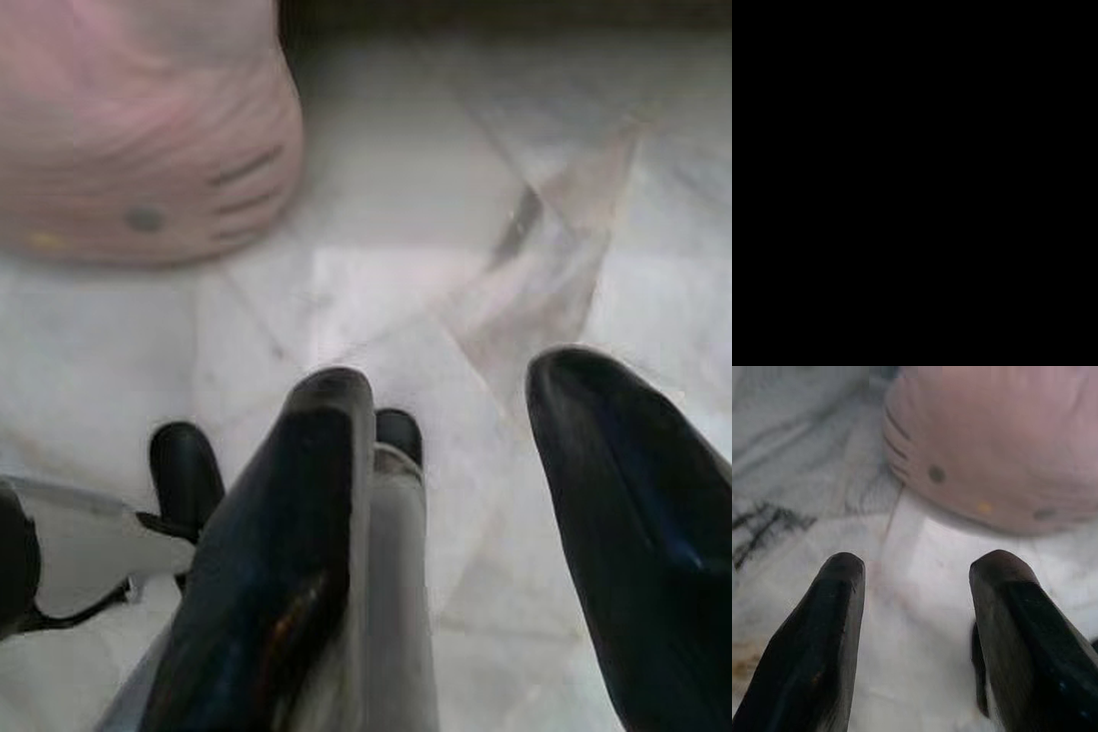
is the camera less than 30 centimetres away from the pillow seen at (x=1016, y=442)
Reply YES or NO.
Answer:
NO
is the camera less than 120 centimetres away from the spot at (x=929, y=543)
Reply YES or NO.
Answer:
YES
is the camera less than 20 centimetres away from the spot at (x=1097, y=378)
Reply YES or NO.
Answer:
NO
